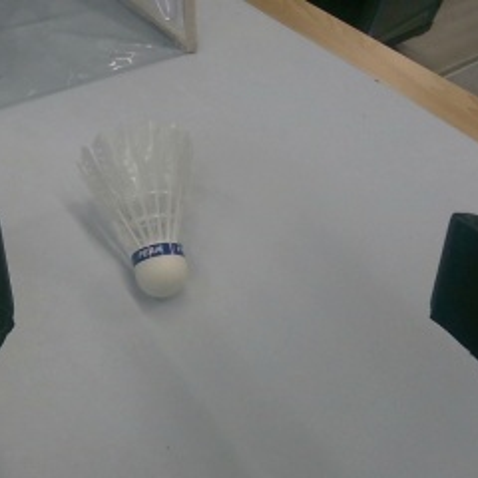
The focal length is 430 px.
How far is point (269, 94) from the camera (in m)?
0.33
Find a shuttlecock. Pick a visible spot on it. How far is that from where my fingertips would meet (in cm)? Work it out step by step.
Where the fingertips would meet: pixel (224, 272), depth ≈ 11.2 cm
Shuttlecock: pixel (146, 212), depth ≈ 20.7 cm
Ahead = object depth - fingertip depth = 20.7 - 11.2 = 9.5 cm
Right of the fingertips ≈ -3.0 cm
Down from the fingertips ≈ -2.2 cm
Distance = √(ahead² + right² + down²) = √(9.5² + (-3.0)² + (-2.2)²) = 10.2 cm
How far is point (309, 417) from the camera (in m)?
0.18
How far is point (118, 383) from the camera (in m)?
0.19
